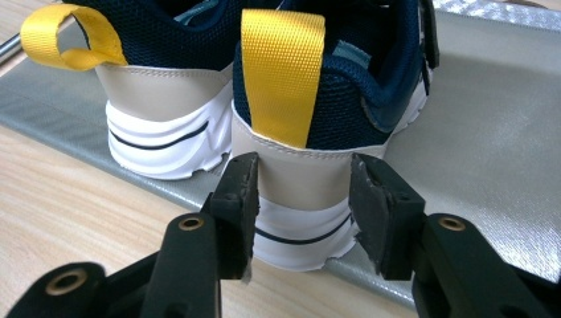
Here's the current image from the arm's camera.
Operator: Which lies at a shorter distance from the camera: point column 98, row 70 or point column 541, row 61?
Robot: Point column 98, row 70
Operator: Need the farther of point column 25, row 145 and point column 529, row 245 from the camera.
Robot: Point column 25, row 145
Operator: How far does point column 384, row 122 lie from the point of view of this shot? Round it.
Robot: 10 cm
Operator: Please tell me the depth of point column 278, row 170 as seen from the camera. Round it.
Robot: 10 cm
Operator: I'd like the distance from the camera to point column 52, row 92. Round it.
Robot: 23 cm
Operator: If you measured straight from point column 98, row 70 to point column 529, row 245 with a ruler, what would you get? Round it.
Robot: 24 cm
